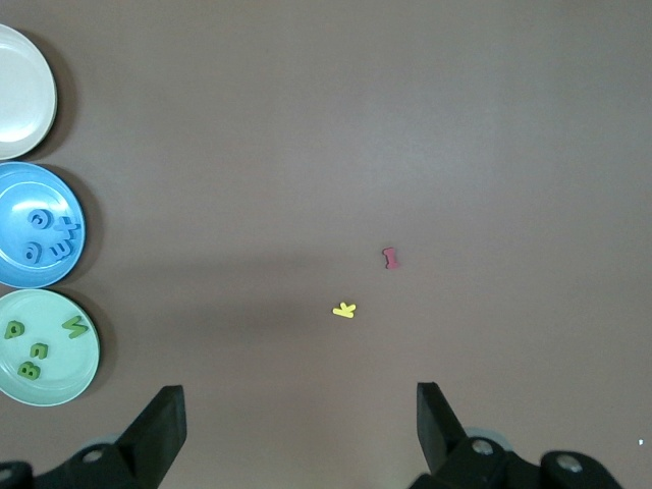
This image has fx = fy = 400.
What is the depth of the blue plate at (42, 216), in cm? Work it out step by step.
Physical size ≈ 18.5 cm
Edge pixels: (42, 168), (42, 286)
Apparent size = 286 − 168 = 118 px
Depth = focal length × physical size / apparent size = 400 × 18.5 / 118 = 62.7 cm
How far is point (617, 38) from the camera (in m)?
0.561
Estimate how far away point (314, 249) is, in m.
0.618
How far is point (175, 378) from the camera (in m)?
0.653
